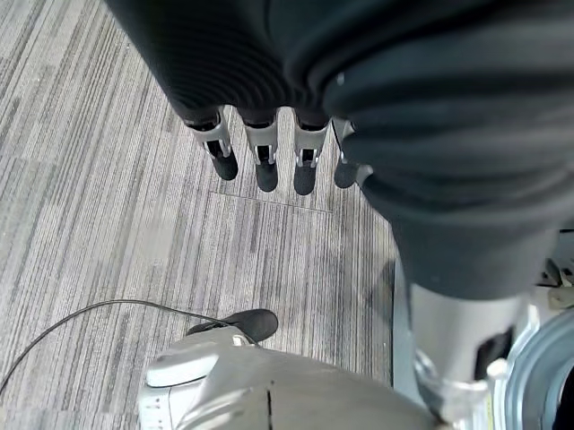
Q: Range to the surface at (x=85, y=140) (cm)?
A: Maybe 54.6 centimeters.
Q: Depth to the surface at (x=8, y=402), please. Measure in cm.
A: About 43.4 centimeters.
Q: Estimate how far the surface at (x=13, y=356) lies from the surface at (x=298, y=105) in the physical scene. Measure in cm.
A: My estimate is 63.1 centimeters.
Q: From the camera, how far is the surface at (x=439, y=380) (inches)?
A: Roughly 2.9 inches.
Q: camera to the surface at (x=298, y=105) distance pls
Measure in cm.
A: I'd say 8.6 centimeters.
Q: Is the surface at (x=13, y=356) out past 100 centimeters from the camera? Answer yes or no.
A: no
